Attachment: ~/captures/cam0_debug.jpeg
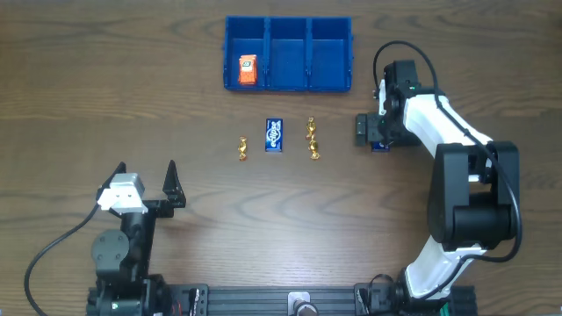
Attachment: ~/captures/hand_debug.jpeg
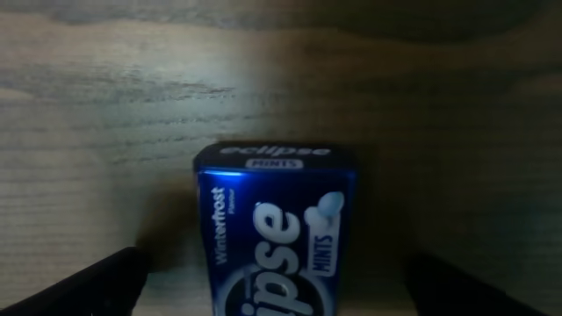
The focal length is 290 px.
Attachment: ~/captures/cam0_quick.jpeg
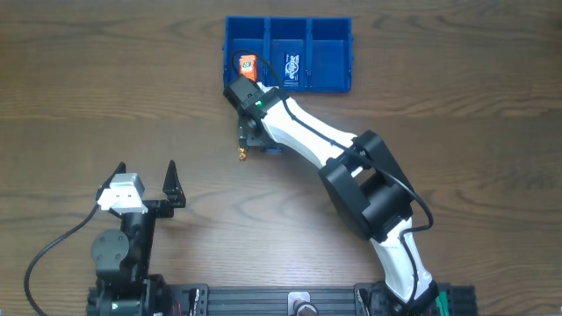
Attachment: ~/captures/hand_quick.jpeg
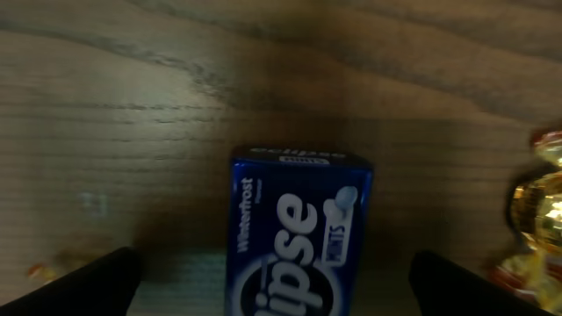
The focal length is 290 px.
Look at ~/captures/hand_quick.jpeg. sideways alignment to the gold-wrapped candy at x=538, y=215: Right: 0.09 m.
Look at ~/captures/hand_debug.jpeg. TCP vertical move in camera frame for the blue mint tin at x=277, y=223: Up.
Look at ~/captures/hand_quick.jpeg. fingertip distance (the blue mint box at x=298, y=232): 0.03 m.
